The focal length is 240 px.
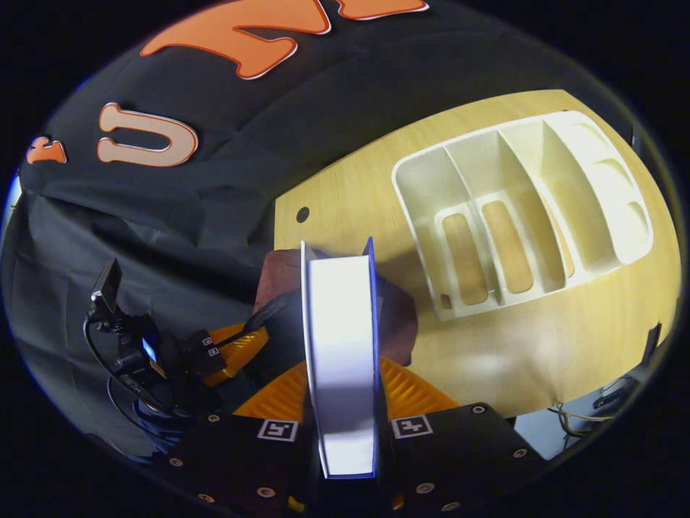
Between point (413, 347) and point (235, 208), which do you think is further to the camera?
point (235, 208)

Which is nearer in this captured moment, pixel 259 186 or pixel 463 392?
pixel 463 392

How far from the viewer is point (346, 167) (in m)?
0.614

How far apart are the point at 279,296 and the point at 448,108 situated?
1.983 feet

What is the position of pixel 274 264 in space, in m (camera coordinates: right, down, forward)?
(-0.162, 0.014, 0.515)

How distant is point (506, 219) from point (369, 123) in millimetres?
385

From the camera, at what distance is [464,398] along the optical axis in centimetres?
30.7

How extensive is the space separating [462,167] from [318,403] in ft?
1.117

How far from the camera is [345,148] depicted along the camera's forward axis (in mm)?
550

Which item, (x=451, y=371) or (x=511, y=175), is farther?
(x=451, y=371)

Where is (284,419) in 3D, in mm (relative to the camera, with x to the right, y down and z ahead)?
(-24, 75, 72)

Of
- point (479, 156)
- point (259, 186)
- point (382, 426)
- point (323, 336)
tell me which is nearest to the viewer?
point (382, 426)

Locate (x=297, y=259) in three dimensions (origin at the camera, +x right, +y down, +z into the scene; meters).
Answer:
(-0.100, 0.001, 0.488)

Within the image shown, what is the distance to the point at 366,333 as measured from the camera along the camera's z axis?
10.9cm

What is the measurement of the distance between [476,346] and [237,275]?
2.560ft

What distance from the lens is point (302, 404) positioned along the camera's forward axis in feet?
0.281

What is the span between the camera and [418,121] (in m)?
0.496

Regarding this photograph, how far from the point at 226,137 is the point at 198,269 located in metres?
0.520

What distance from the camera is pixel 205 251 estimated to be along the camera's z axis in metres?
0.696

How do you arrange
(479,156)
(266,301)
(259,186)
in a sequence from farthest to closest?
(259,186) → (266,301) → (479,156)

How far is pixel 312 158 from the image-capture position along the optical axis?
56.8 centimetres

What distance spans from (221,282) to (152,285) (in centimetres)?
26.4

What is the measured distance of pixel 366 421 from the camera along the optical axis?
9.7cm
